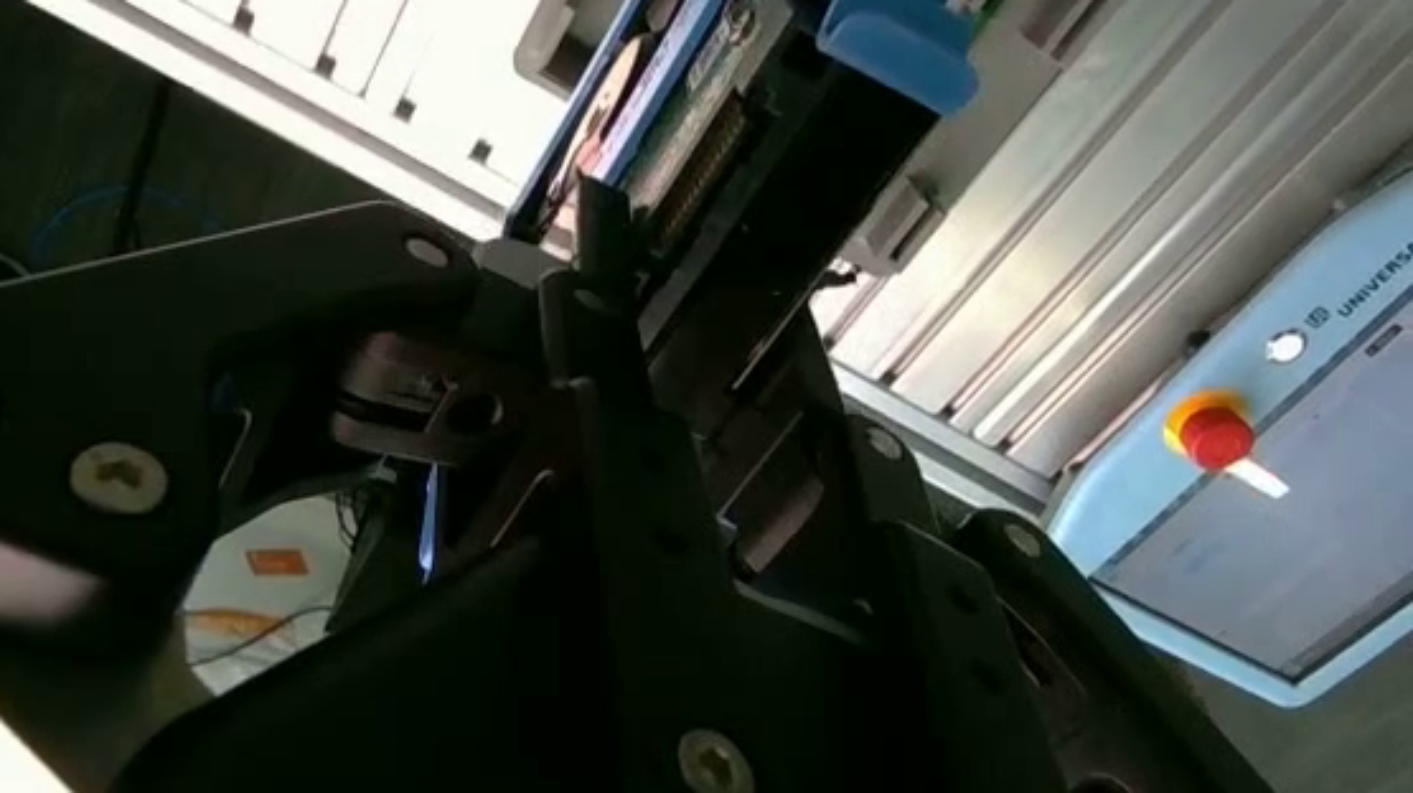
> Please check if the red button at pixel <1216, 435>'s width goes beyond 4 cm.
No.
> For this photo, is the disk at pixel <702, 92> or the red button at pixel <1216, 435> closer to the camera?
The disk.
> How long would a straight line from the red button at pixel <1216, 435> to the disk at pixel <702, 92> be? Roughly is fine.
42 cm.
